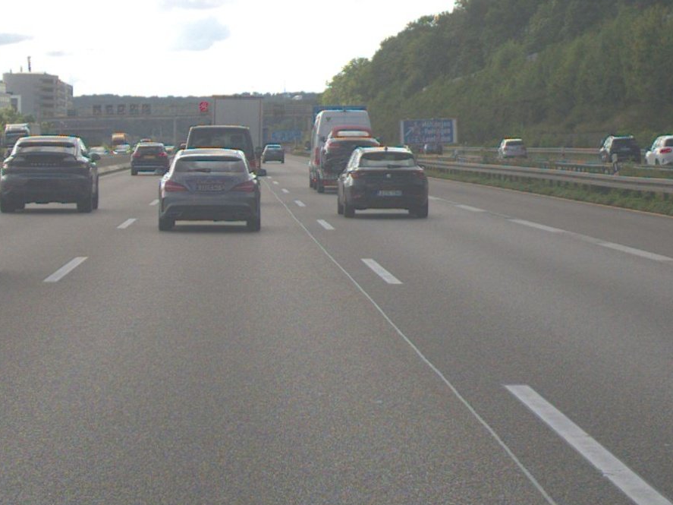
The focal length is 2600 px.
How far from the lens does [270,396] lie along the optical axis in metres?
15.8

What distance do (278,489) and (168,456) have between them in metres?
1.30

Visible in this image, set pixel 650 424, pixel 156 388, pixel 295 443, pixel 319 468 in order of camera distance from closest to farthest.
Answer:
pixel 319 468 → pixel 295 443 → pixel 650 424 → pixel 156 388

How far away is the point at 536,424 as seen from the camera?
14.3 m

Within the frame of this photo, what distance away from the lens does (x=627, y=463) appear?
1254 centimetres

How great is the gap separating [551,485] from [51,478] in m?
2.26

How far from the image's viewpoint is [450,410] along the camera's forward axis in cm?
1503

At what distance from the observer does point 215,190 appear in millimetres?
43002

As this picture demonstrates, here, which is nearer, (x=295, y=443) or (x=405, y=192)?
(x=295, y=443)

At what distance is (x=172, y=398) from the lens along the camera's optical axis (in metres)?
15.3

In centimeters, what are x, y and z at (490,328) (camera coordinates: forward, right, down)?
(2120, 125, 61)

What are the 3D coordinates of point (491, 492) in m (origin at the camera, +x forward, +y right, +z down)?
(11.54, 0.68, 1.05)

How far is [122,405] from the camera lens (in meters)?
15.0

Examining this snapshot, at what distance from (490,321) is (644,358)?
3.73 m

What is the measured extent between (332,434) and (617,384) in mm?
3409

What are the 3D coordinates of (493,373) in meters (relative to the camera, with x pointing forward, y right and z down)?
(17.32, 1.04, 0.79)

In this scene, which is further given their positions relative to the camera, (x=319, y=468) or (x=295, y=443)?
(x=295, y=443)

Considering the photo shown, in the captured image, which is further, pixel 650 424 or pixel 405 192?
pixel 405 192

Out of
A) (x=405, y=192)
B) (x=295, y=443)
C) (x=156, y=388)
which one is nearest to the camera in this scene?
(x=295, y=443)

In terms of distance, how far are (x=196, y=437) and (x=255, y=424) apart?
30.7 inches

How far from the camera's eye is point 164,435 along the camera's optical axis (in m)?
13.5

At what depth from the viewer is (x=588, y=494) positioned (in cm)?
1146

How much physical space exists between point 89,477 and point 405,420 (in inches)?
116
